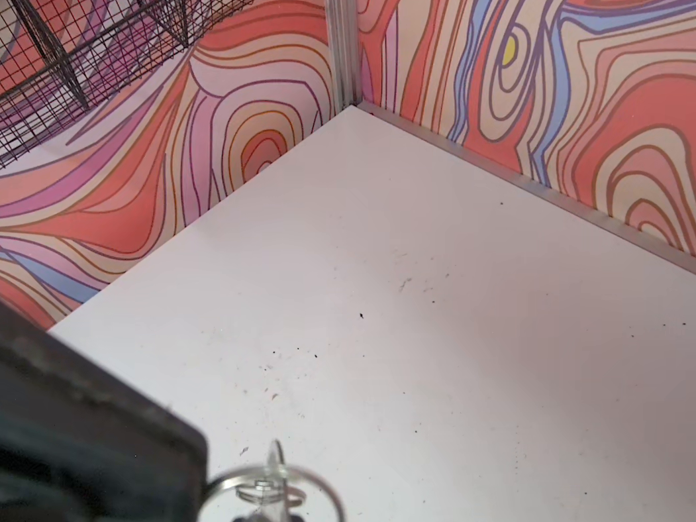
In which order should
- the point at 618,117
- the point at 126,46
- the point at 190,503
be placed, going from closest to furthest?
the point at 190,503
the point at 126,46
the point at 618,117

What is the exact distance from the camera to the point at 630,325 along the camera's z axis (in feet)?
1.695

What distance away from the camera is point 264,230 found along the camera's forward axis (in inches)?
25.26

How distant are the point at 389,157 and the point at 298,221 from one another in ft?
0.568

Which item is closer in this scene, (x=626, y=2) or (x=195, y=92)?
(x=626, y=2)

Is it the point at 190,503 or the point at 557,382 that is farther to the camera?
the point at 557,382

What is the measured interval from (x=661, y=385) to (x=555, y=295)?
118 mm

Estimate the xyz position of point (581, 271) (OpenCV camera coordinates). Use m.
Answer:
(0.251, 0.014, 0.561)

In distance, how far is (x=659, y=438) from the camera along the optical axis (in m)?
0.447

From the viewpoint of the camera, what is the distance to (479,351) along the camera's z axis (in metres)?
0.506

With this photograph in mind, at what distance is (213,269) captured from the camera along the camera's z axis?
60.5cm

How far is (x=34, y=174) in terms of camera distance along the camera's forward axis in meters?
0.510

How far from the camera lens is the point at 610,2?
514 mm

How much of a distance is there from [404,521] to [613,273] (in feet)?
1.133

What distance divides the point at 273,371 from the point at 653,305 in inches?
15.81

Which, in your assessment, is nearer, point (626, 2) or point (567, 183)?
point (626, 2)

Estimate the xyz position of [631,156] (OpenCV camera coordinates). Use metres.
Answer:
(0.302, -0.106, 0.576)

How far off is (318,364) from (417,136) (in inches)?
15.92

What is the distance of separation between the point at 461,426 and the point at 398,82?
0.517m

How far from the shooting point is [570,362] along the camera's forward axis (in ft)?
1.623

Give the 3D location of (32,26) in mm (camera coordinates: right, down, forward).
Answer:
(-327, -228, 417)

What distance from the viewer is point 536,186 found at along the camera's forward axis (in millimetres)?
664

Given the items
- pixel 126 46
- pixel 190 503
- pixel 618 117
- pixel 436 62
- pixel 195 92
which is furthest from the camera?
pixel 436 62
